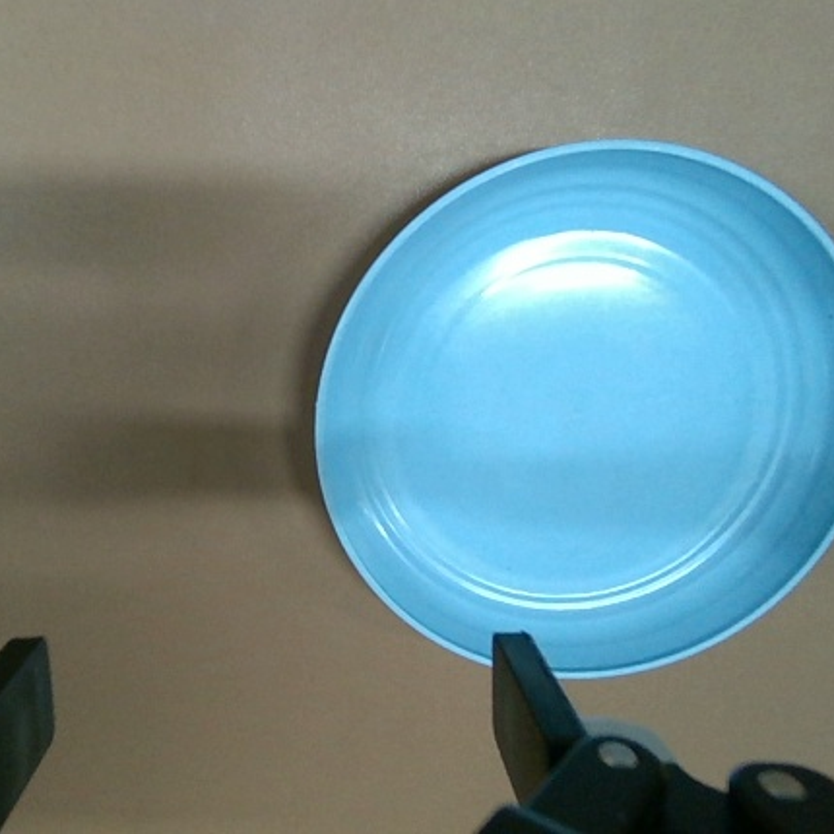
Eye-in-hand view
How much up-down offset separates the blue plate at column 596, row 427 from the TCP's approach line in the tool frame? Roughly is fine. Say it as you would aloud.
Up: one inch
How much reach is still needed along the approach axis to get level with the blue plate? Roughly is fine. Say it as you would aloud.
Five inches
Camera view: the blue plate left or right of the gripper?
Right
